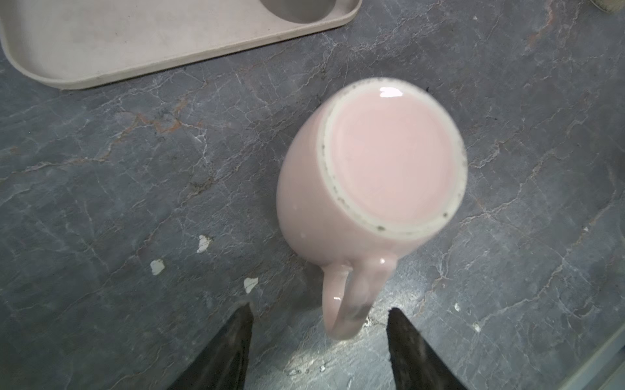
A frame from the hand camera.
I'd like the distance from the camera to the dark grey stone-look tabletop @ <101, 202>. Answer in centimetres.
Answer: 14.3 cm.
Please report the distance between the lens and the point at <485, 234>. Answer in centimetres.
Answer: 18.8 cm.
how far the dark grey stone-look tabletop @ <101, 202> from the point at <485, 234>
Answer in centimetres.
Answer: 29.1 cm.
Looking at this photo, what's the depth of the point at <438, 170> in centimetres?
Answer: 7.0 cm.
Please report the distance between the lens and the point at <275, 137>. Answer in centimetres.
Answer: 17.4 cm.
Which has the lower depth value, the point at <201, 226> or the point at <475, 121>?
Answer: The point at <201, 226>.
